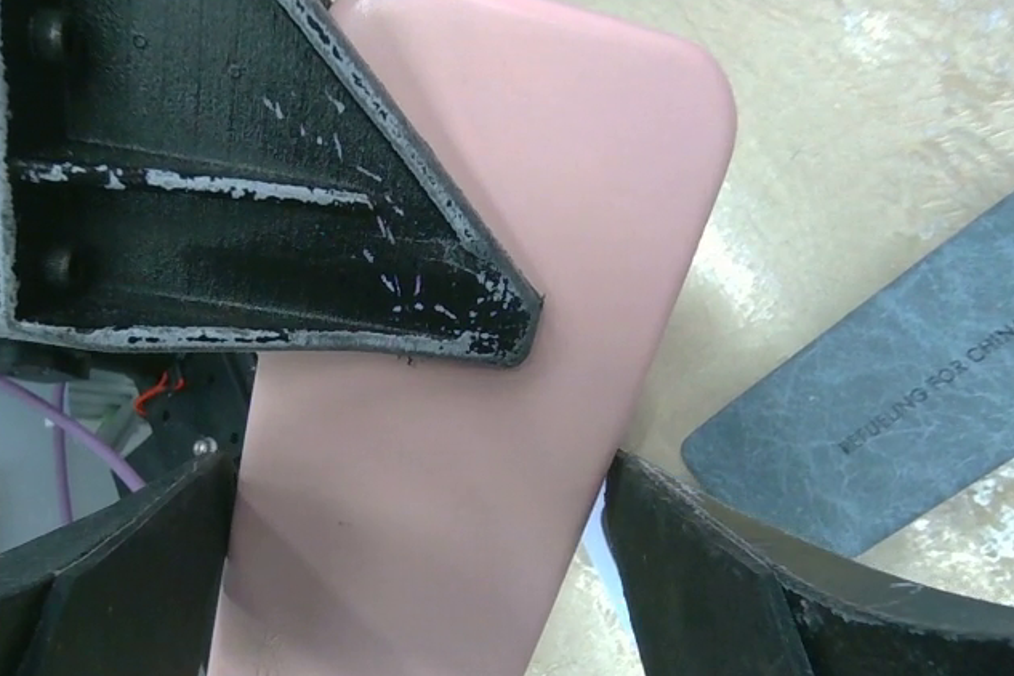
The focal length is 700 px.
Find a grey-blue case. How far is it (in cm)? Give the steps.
Pixel: (942, 380)
Opposite edges: (875, 295), (998, 463)
Span in the image = √((998 - 875)² + (463 - 295)²) = 208 px
Actual span ≈ 6.5 cm
Distance from the camera = focal length × actual span / span in the image = 700 × 6.5 / 208 = 21.9 cm
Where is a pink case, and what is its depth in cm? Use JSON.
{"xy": [423, 468], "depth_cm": 13.0}
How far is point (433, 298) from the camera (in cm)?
10.8
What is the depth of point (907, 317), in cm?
23.3
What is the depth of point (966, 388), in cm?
22.4
